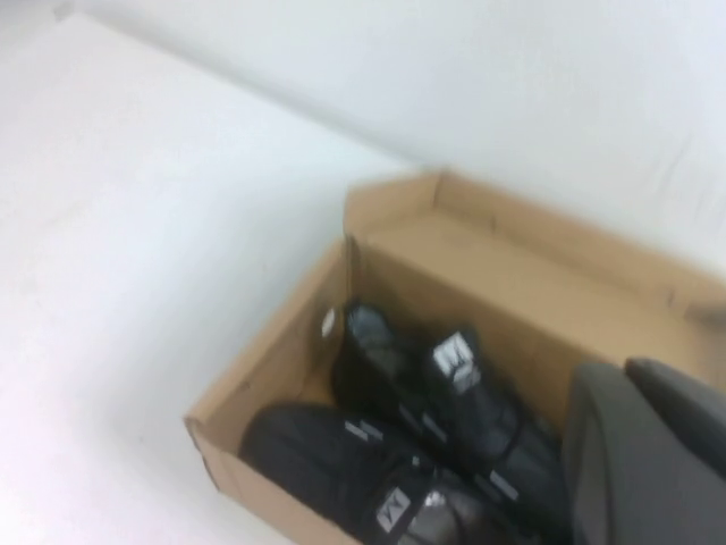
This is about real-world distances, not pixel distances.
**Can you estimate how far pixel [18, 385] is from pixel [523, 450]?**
Around 46.8 centimetres, point to point.

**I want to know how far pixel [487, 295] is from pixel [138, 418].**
Estimated: 33.5 centimetres.

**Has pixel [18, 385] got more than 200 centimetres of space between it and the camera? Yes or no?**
No.

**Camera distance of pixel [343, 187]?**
Close to 80.4 centimetres.

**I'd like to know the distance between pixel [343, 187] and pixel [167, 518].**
Around 41.0 centimetres.

